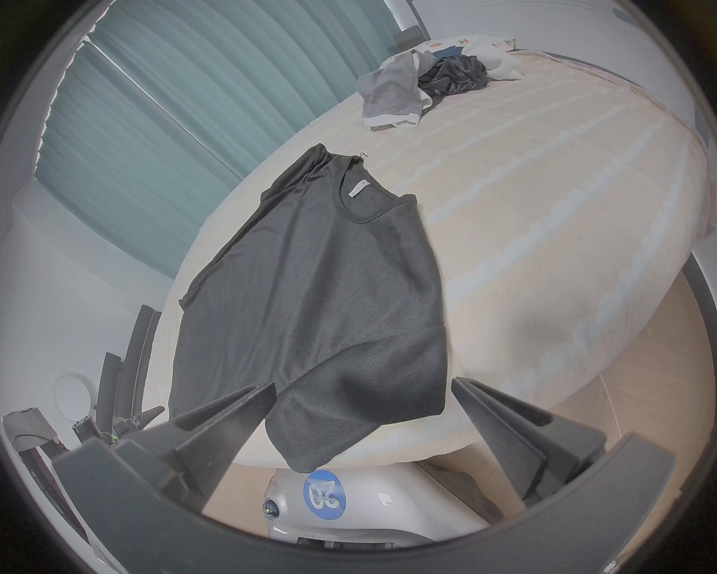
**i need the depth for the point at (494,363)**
9.8 centimetres

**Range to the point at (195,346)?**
31.4 centimetres

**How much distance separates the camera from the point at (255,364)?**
20.1 centimetres

